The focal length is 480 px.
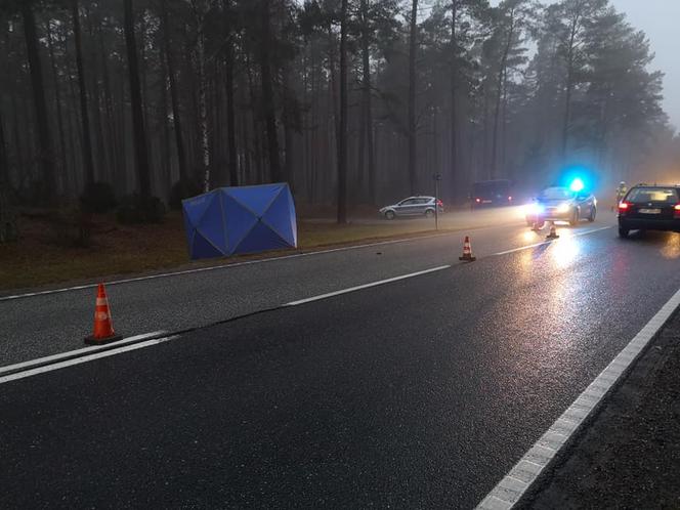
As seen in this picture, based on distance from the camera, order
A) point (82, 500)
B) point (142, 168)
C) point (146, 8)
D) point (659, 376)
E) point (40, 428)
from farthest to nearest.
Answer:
point (146, 8), point (142, 168), point (659, 376), point (40, 428), point (82, 500)

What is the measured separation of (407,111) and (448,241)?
39.5 meters

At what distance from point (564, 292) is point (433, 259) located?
406 cm

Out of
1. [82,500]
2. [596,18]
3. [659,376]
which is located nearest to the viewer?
[82,500]

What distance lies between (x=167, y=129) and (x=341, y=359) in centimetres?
4123

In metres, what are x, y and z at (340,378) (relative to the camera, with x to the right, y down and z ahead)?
(0.00, 1.12, 4.31)

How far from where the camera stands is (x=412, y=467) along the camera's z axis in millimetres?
2910

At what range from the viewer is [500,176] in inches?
3007

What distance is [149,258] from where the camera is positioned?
13.5 m

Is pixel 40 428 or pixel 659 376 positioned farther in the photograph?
pixel 659 376

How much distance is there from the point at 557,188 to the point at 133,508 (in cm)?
2148

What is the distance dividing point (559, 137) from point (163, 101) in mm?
58752

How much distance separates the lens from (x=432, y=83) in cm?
5128

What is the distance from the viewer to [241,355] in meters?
4.90

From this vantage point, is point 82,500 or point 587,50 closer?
point 82,500

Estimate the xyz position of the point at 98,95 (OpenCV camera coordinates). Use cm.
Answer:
(-2333, -1540, 4606)

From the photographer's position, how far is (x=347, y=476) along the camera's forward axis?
2.82 meters

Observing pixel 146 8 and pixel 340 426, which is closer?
pixel 340 426

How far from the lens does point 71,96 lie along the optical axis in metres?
47.0

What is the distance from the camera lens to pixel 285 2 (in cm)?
2436

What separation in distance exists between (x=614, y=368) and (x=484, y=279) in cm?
450

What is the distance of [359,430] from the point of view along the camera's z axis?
3381mm

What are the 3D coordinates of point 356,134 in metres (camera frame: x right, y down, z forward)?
(2.03, -14.49, 57.34)
